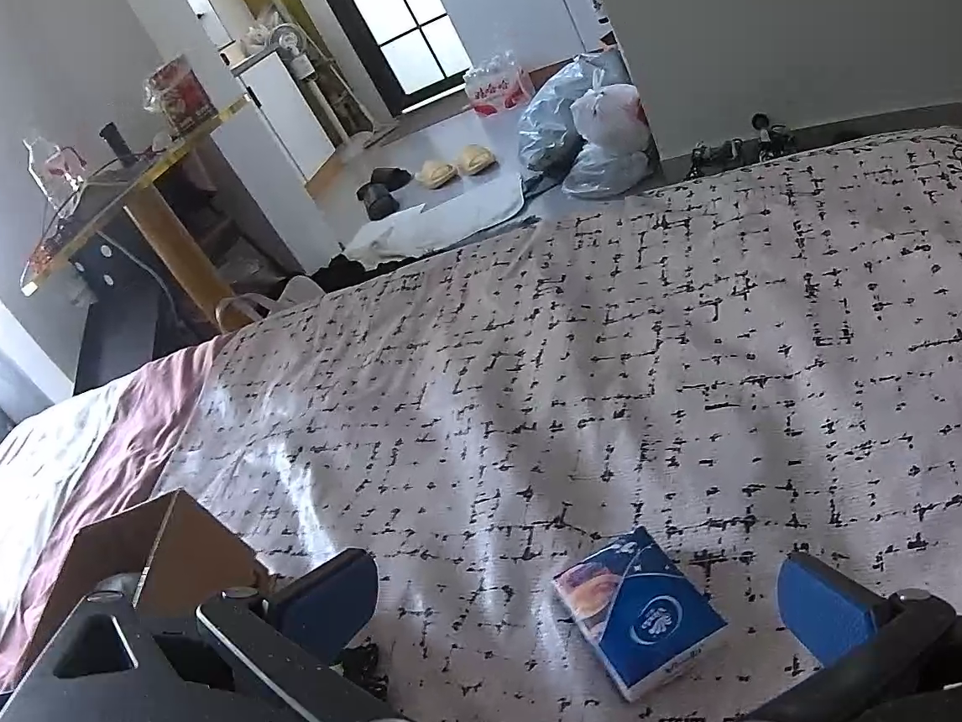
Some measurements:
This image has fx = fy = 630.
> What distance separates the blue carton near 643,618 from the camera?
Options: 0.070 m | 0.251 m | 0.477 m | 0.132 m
0.251 m
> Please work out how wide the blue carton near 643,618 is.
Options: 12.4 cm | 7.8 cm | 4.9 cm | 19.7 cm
4.9 cm
